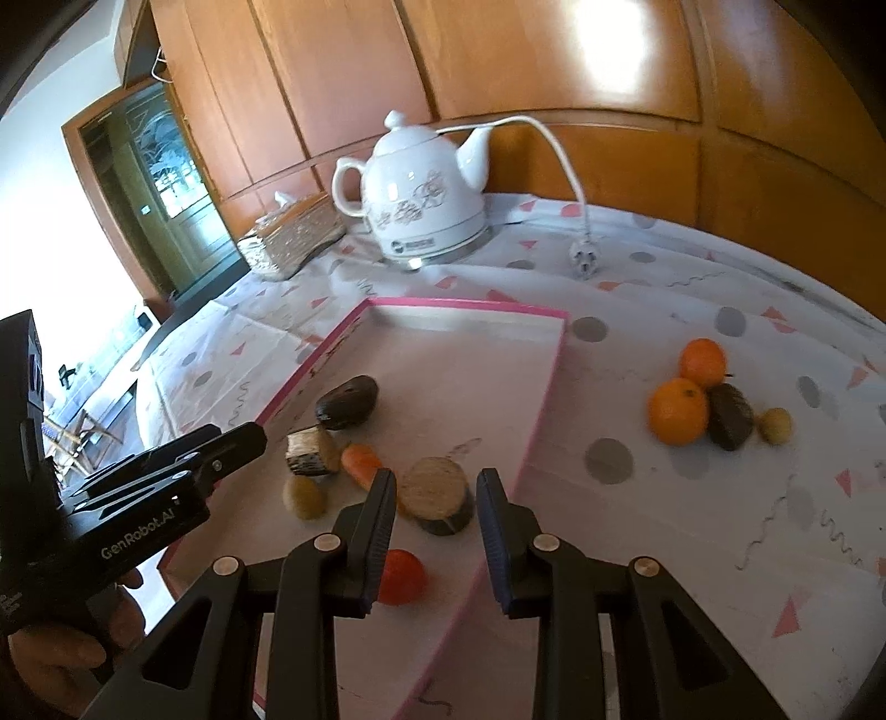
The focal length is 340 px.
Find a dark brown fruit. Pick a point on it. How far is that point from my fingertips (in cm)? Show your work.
Where the fingertips would meet: at (438, 480), depth: about 12.9 cm
Dark brown fruit: at (349, 403), depth: about 21.5 cm
Ahead = object depth - fingertip depth = 21.5 - 12.9 = 8.6 cm
Right of the fingertips: about -5.7 cm
Down from the fingertips: about -2.6 cm
Distance = sqrt(ahead^2 + right^2 + down^2) = sqrt(8.6^2 + (-5.7)^2 + (-2.6)^2) = 10.6 cm
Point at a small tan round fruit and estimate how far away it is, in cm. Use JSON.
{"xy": [303, 498], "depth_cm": 18.3}
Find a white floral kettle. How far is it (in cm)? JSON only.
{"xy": [422, 186], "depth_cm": 32.6}
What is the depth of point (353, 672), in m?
0.124
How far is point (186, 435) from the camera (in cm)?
16.3
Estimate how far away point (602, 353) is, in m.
0.230
